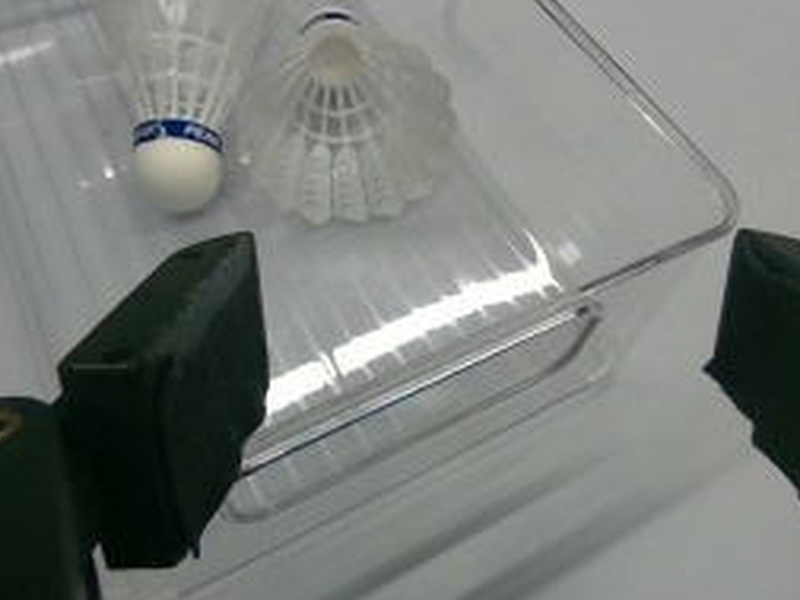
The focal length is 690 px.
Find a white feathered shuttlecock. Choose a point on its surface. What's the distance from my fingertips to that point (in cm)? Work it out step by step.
Where the fingertips would meet: pixel (475, 275), depth ≈ 10.8 cm
White feathered shuttlecock: pixel (347, 128), depth ≈ 23.8 cm
Forward = object depth - fingertip depth = 23.8 - 10.8 = 13.0 cm
Right of the fingertips ≈ -3.8 cm
Down from the fingertips ≈ -5.6 cm
Distance = sqrt(forward^2 + right^2 + down^2) = sqrt(13.0^2 + (-3.8)^2 + (-5.6)^2) = 14.7 cm
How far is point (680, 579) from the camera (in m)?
0.182
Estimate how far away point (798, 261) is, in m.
0.091
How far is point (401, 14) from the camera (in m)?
0.287
